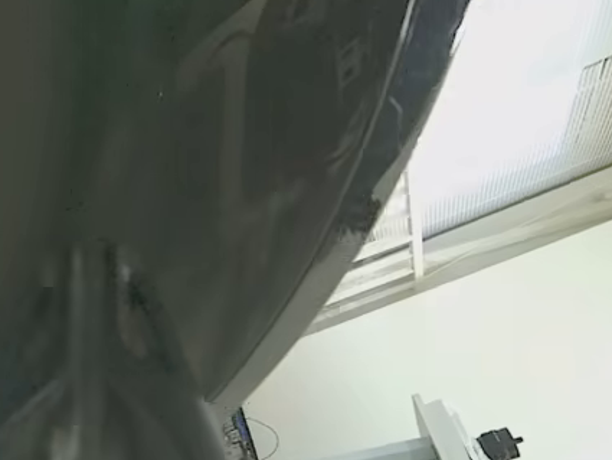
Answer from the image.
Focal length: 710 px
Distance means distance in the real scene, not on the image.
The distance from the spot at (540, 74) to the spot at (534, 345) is 0.82 metres.
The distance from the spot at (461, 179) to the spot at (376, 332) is 0.54 metres.
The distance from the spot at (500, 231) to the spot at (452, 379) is 0.50 metres.
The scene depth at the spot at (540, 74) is 1.93 metres.
